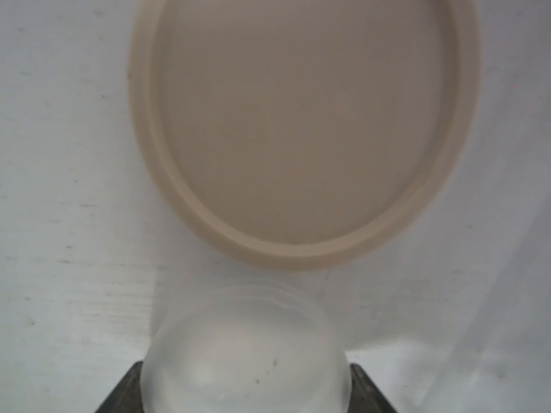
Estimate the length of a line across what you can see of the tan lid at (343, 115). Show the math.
Real size ≈ 9.6 cm
Opposite edges: (133, 115), (471, 115)
Size in pixels = 471 - 133 = 338 px
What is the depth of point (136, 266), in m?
0.10
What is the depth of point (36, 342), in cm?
10.2
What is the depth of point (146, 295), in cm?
9.8
